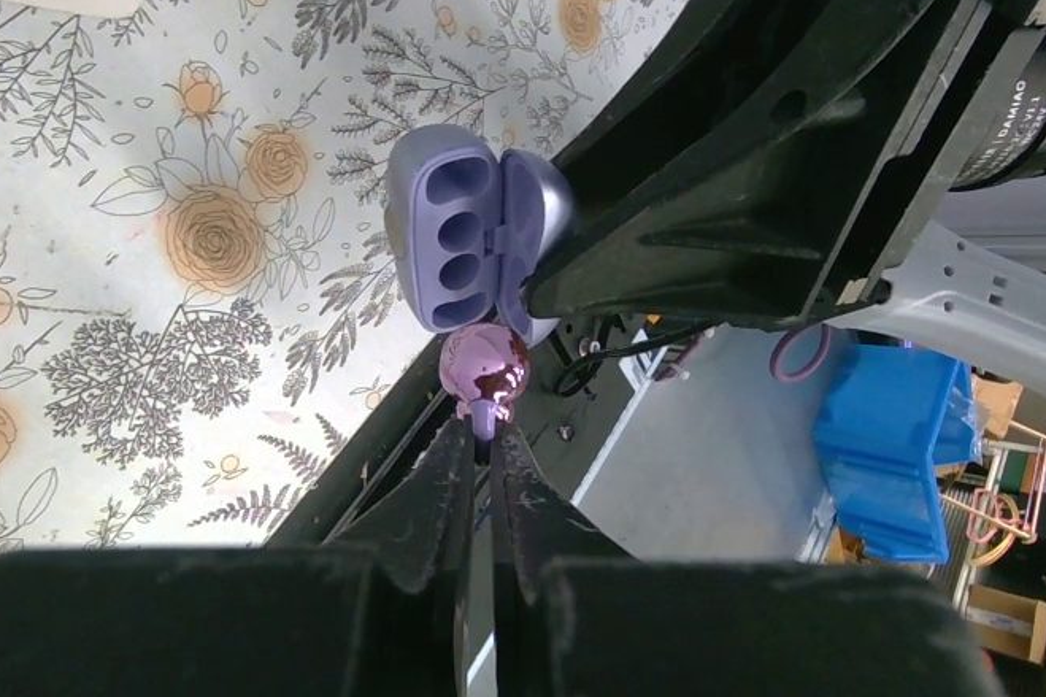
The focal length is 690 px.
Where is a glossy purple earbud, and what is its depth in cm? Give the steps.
Location: (484, 356)
Edges: (460, 402), (508, 329)
Span in pixels = √((508 − 460)² + (402 − 329)²) = 87 px
Physical span ≈ 1.8 cm
Depth = focal length × physical span ÷ span in pixels = 690 × 1.8 ÷ 87 = 14.3 cm
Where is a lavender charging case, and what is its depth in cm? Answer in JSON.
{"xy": [480, 213], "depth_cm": 18.8}
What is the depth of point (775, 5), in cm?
17.6
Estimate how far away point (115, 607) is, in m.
0.032
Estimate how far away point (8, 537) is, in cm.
22.7
